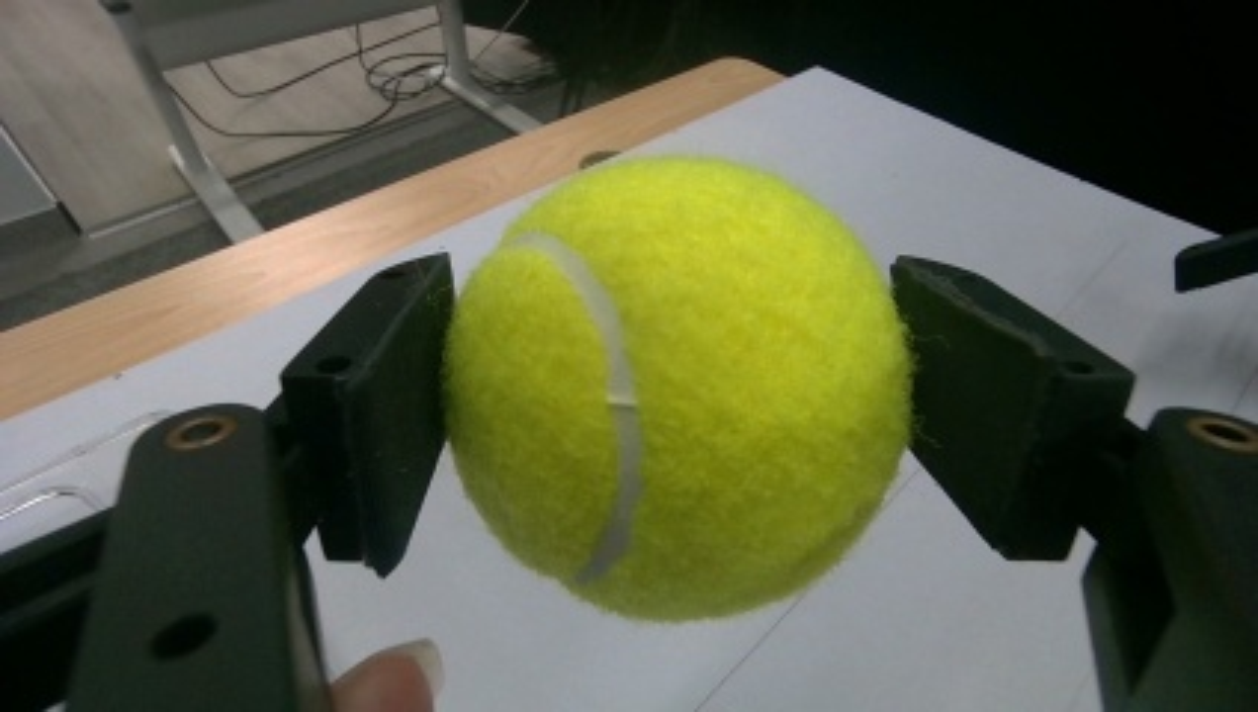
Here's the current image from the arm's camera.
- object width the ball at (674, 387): 0.068 m
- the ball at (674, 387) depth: 0.079 m
